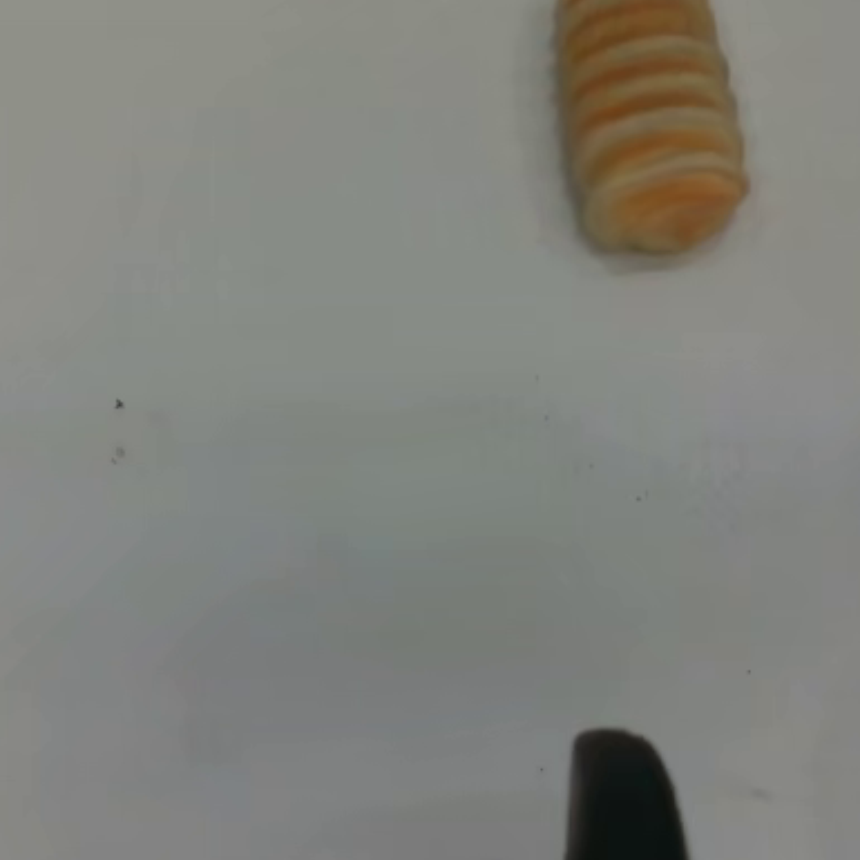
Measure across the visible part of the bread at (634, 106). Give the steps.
Actual size: about 6.2 cm
Edges: (563, 117), (728, 93)
Size in the image = sqrt((728 - 563)^2 + (117 - 93)^2) = 167 px
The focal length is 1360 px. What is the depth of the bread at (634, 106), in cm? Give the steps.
Depth = focal length * actual size / size in the image = 1360 * 6.2 / 167 = 50.5 cm
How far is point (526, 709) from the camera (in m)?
0.445
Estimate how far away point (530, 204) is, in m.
0.539
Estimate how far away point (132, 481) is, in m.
0.489
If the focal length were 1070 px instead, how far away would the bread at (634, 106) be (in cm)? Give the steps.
Depth = focal length * actual size / size in the image = 1070 * 6.2 / 167 = 39.7 cm
